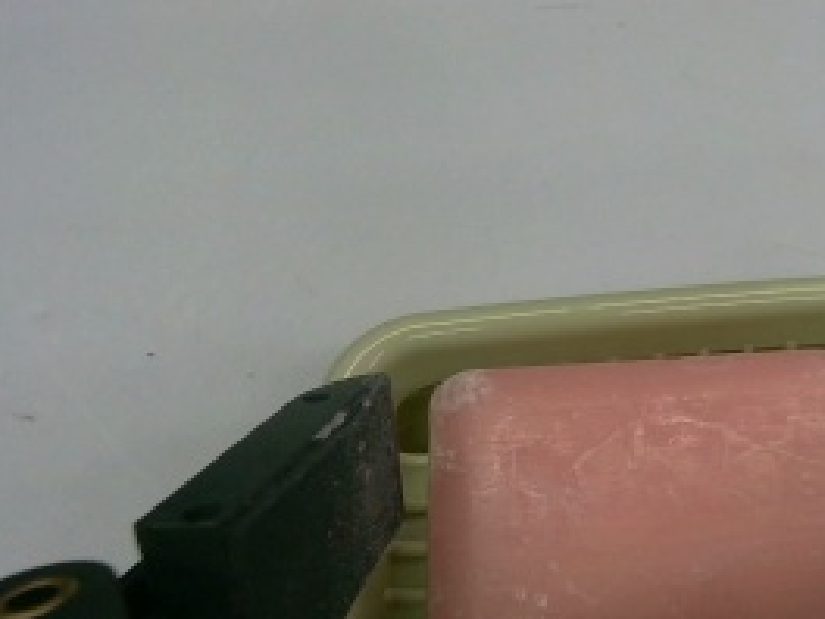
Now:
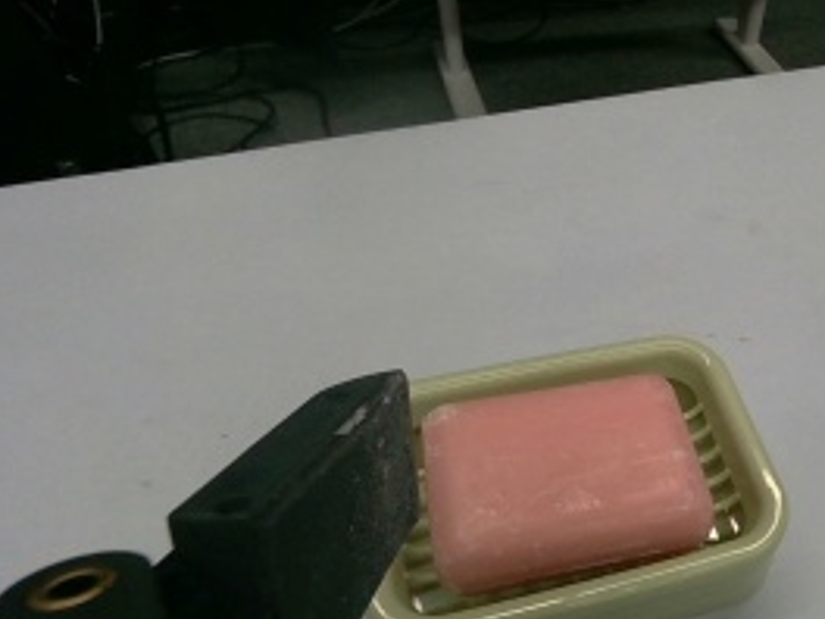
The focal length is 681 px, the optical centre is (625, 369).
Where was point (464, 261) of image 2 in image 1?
[523, 120]
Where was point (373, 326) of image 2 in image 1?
[383, 208]
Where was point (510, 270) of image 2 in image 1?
[590, 141]
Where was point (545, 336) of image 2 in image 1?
[634, 247]
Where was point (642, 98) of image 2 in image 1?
out of view
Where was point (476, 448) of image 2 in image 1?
[520, 467]
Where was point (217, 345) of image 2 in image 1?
[154, 214]
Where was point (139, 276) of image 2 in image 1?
[54, 98]
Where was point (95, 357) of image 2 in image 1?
out of view
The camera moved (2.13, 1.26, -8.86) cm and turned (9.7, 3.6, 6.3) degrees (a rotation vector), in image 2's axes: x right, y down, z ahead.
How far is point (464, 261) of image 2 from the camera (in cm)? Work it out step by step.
Same point in image 1: (523, 120)
Lens distortion: small
Corrected for the turn = (523, 120) rotated by (-9.7, -3.6, -6.3) degrees = (464, 256)
Disparity in y = 256 - 261 = -5 px, too small to triangulate
Depth ≈ 29.5 cm
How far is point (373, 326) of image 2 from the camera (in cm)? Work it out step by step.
Same point in image 1: (383, 208)
Lens distortion: small
Corrected for the turn = (383, 208) rotated by (-9.7, -3.6, -6.3) degrees = (330, 353)
Disparity in x = 330 - 373 = -43 px
Pixels from centre = 330 - 625 = -295 px
Depth = (focal length * move right - pixels from centre * move ahead) / disparity = (681 * 2.13 - (-295) * (-8.86)) / (-43) = (1450.53 - 2613.7) / (-43) = -1163.17 / (-43) = 27.1 cm
